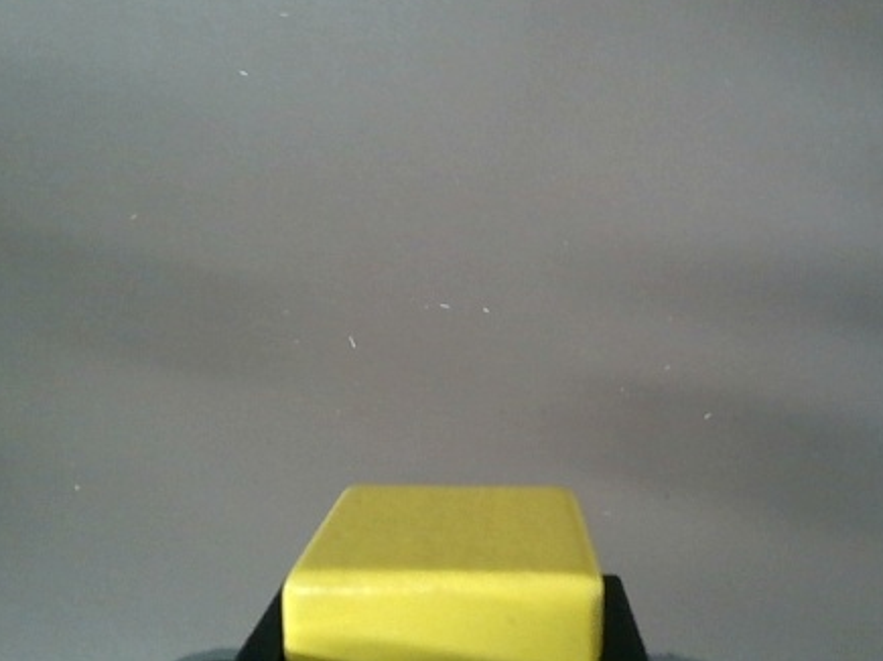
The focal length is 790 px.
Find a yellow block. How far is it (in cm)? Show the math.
Pixel: (441, 607)
Edge pixels: (287, 650), (599, 650)
Apparent size = 599 − 287 = 312 px
Actual size ≈ 5.1 cm
Distance = focal length × actual size ÷ apparent size = 790 × 5.1 ÷ 312 = 12.9 cm
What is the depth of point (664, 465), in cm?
43.4
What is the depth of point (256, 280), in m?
0.41
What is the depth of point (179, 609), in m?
0.48
